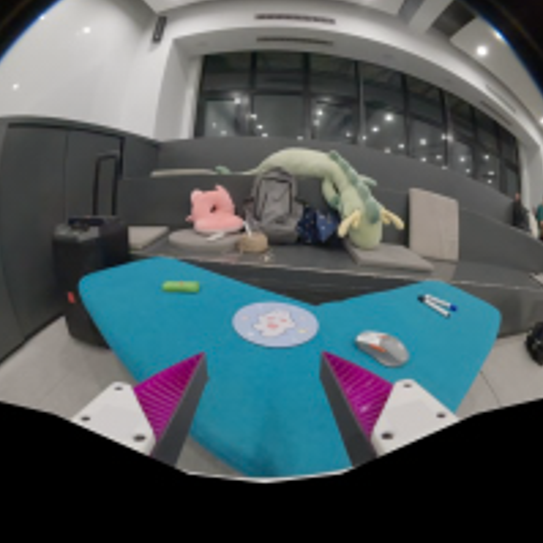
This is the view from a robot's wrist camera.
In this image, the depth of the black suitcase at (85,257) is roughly 69 cm.
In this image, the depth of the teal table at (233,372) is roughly 39 cm.
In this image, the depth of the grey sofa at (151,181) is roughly 145 cm.
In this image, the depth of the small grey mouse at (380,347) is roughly 43 cm.
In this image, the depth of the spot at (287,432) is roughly 28 cm.
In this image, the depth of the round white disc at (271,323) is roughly 56 cm.
